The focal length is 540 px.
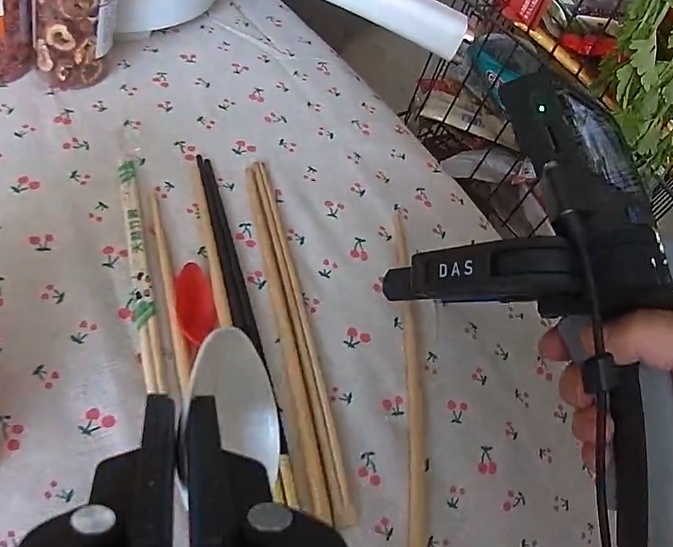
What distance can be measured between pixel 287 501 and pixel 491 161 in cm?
42.9

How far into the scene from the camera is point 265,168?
360mm

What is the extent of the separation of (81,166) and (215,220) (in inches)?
3.58

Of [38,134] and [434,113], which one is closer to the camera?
[38,134]

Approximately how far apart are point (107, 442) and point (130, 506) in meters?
0.161

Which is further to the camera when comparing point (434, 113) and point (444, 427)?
point (434, 113)

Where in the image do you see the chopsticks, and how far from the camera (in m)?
(299, 336), 0.290 m

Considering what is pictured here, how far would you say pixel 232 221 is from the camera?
12.75 inches

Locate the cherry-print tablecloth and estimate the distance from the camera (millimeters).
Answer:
(45, 145), 299 millimeters

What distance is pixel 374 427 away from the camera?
28.0 cm

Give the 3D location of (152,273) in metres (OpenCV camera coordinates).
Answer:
(-0.099, 0.000, 0.281)

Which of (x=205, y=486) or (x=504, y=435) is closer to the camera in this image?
(x=205, y=486)

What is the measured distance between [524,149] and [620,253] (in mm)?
66

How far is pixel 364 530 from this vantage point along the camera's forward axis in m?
0.244

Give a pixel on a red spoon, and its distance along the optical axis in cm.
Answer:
[195, 295], 27.5 cm

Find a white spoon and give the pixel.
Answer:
(235,405)

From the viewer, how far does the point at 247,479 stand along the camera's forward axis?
93mm

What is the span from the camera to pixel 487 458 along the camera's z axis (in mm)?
292

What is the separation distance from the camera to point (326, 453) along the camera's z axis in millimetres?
257

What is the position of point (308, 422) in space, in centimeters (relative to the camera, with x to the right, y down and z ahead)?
(-1.2, 7.3, 26.2)

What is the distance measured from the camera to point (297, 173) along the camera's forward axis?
369mm
